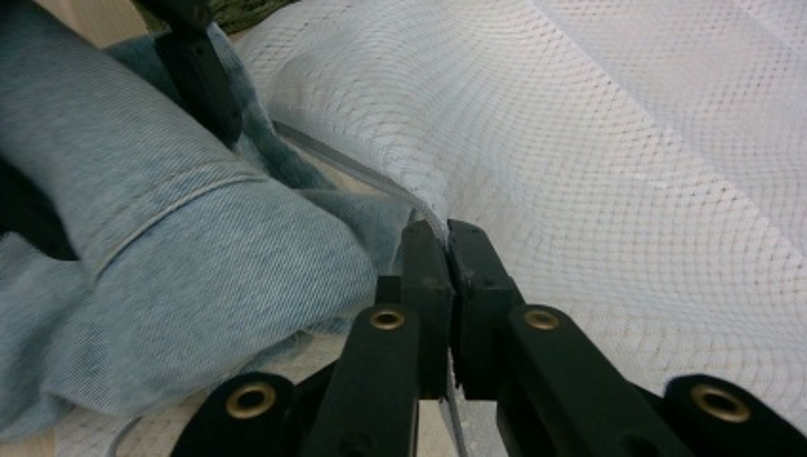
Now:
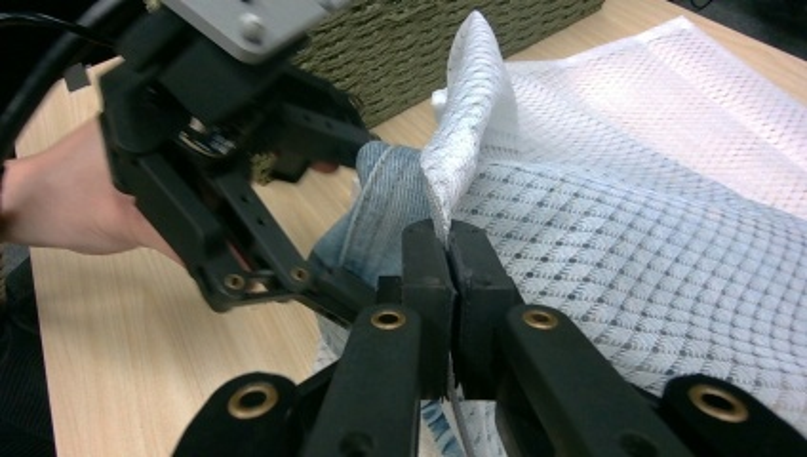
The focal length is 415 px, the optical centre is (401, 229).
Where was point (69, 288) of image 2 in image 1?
out of view
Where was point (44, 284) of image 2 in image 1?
out of view
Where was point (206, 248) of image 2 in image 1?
moved
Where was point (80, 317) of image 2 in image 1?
out of view
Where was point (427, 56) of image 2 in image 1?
out of view
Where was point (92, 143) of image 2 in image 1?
out of view
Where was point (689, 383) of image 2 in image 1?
on the gripper
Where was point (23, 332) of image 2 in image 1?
out of view
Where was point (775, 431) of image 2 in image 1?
on the gripper
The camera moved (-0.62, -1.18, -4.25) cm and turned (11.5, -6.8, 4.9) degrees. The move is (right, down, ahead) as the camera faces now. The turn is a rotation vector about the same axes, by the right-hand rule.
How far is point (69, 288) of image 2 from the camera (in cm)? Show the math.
In image 1: out of view, so can't triangulate
Depth ≈ 28.1 cm
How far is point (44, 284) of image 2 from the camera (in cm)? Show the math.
In image 1: out of view, so can't triangulate
Depth ≈ 28.5 cm
